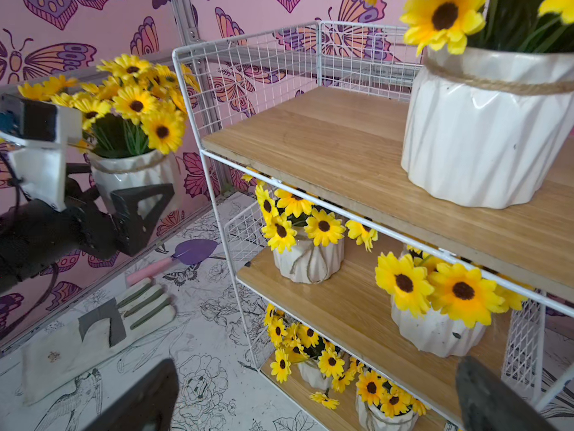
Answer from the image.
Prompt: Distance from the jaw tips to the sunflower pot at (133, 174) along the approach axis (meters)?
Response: 0.23 m

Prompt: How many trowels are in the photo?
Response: Just one.

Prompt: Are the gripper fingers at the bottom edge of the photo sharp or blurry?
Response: They are blurry.

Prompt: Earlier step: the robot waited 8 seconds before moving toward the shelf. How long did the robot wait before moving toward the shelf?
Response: The robot waited 8 seconds.

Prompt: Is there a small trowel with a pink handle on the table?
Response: Yes, there is.

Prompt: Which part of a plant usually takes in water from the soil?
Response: The roots.

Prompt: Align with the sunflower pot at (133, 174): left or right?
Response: left

